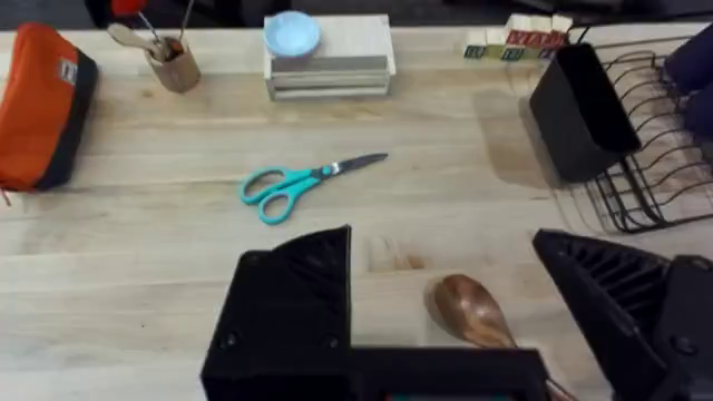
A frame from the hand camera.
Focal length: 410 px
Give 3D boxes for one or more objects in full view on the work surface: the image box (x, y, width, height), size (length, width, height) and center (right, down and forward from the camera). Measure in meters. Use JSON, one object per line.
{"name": "wooden utensil cup", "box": [145, 40, 56, 54], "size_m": [0.057, 0.035, 0.057], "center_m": [-0.256, -0.183, 0.581]}
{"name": "white wooden box", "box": [264, 14, 131, 86], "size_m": [0.181, 0.107, 0.052], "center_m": [-0.040, -0.209, 0.607]}

